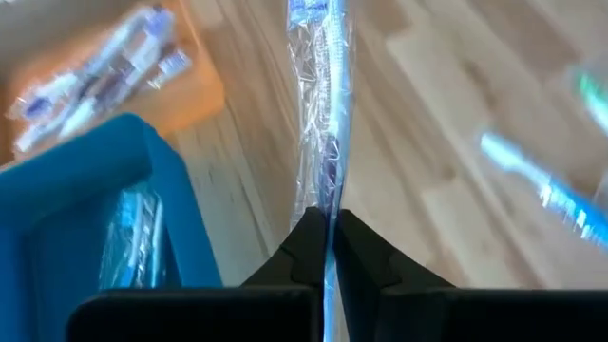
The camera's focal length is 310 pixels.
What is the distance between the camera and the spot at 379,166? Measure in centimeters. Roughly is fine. It's 26 centimeters away.
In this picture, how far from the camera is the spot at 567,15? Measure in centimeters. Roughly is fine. It's 27 centimeters away.
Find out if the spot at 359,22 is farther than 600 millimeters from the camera no
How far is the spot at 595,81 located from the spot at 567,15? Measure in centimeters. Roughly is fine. 7 centimeters or so.
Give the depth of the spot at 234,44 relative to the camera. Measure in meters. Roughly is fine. The camera is 0.33 meters from the spot at 234,44.
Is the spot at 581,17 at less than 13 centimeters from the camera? no
